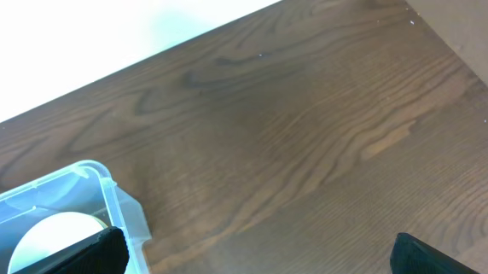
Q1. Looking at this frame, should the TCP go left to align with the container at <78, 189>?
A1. Yes

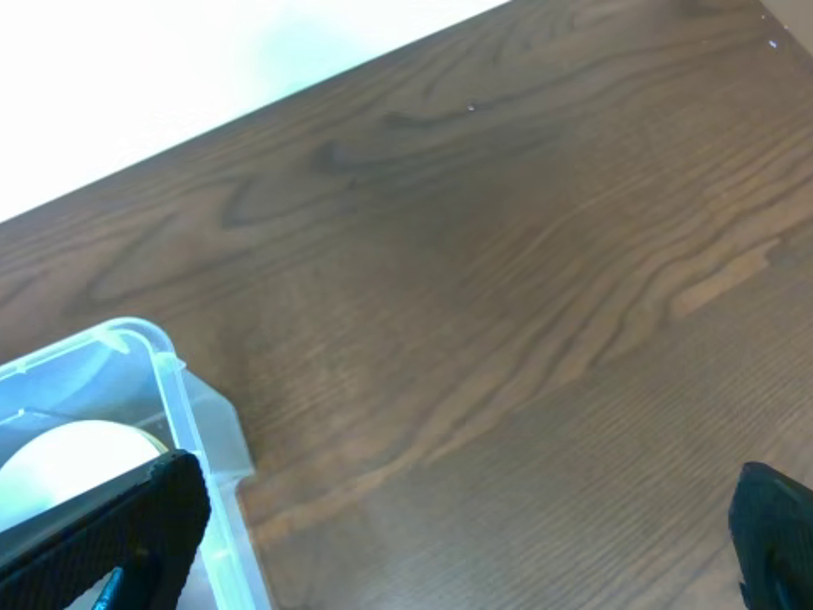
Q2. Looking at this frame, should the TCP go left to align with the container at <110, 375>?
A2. Yes

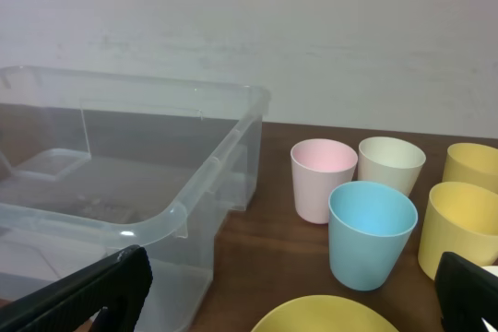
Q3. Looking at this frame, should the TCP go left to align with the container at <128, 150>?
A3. Yes

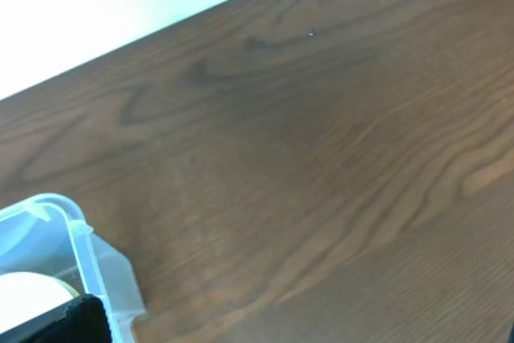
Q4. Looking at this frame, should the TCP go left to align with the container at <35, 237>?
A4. Yes

